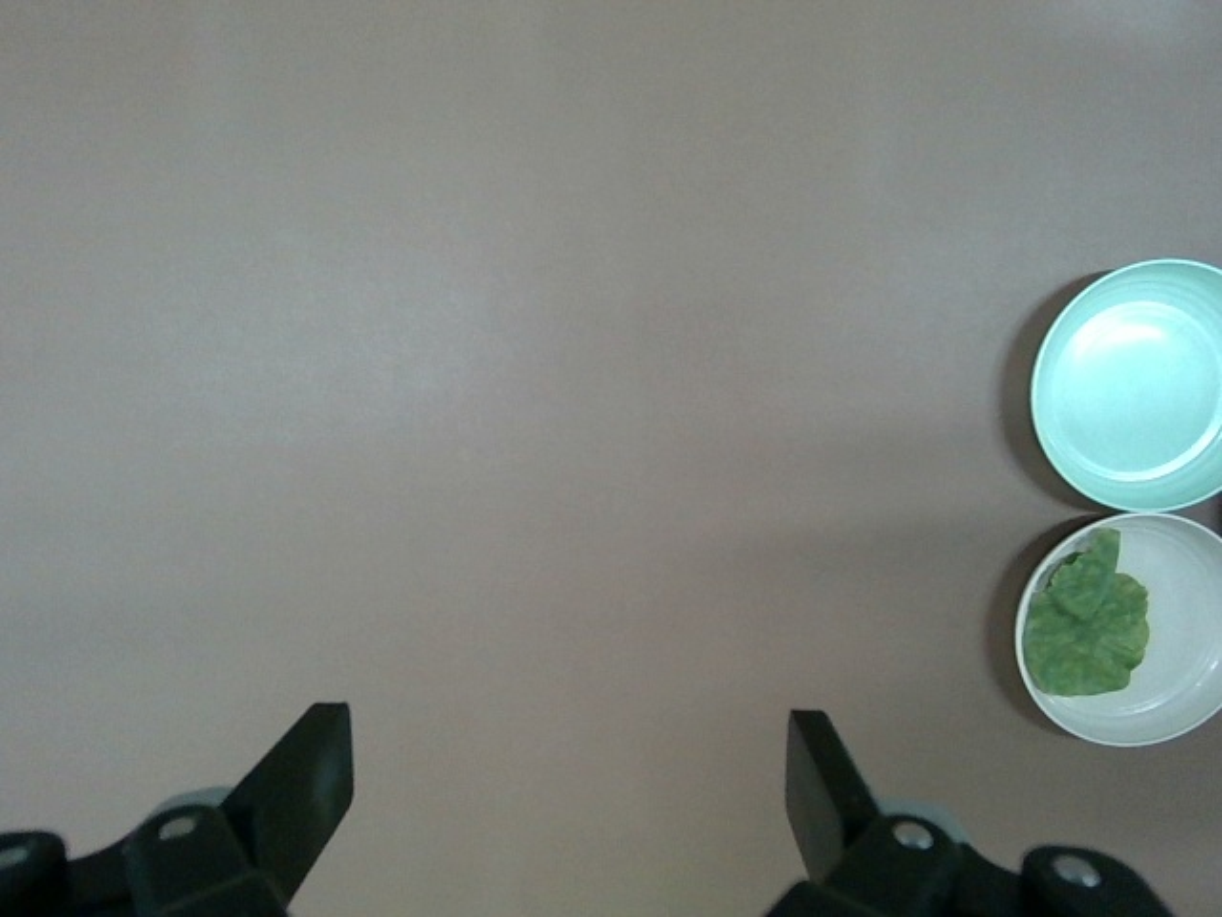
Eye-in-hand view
From the camera, how far is the beige plate? No need to be exact.
Answer: 24 inches
From the camera, how far is the lettuce? No need to be exact.
Answer: 24 inches
Width of the lettuce please. No need to be exact.
Answer: 4 inches
